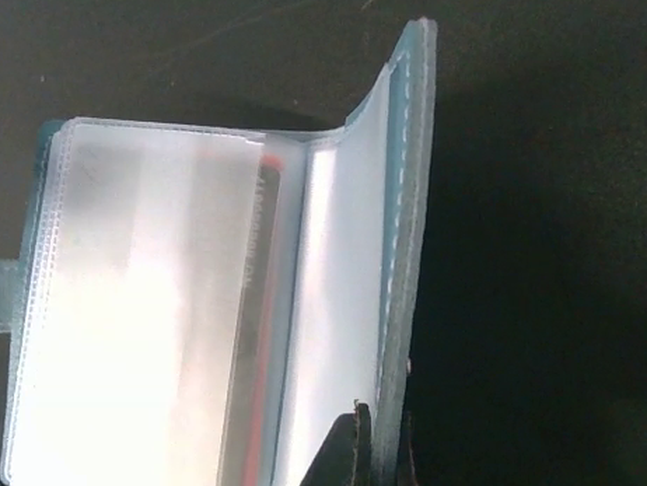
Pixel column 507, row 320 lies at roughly 0.111 metres from the camera.
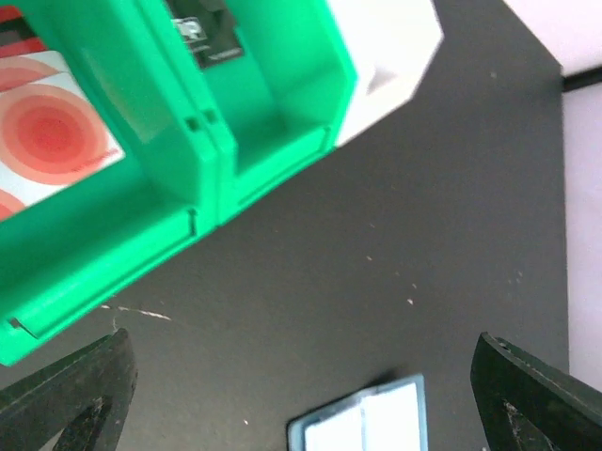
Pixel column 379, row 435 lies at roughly 0.336 metres from the camera.
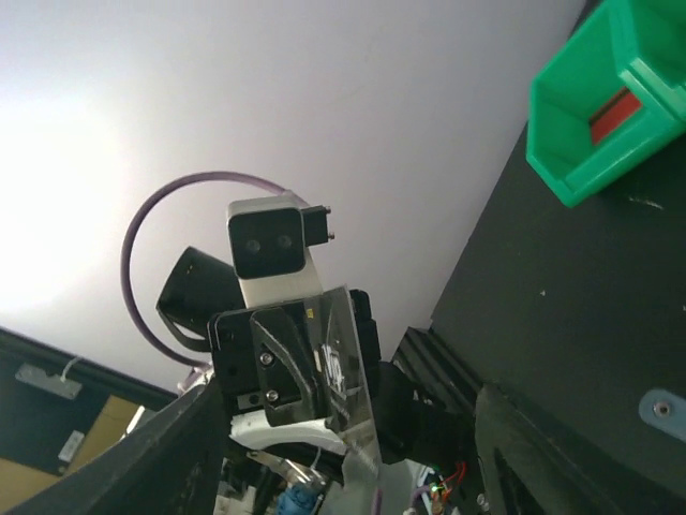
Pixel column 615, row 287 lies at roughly 0.359 metres from the camera.
